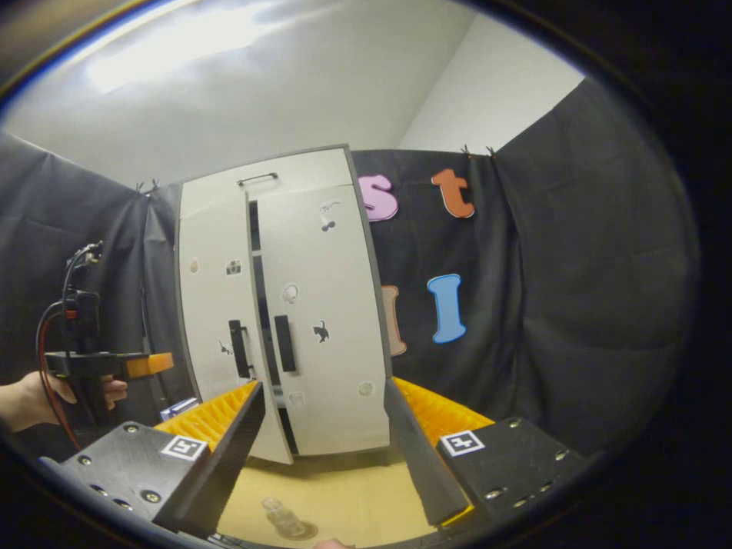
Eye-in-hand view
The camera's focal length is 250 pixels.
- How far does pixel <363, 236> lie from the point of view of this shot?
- 587 mm
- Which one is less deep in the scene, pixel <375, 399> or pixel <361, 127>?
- pixel <375, 399>
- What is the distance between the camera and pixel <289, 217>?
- 579 mm
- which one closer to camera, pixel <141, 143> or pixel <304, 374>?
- pixel <304, 374>
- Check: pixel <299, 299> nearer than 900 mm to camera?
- yes
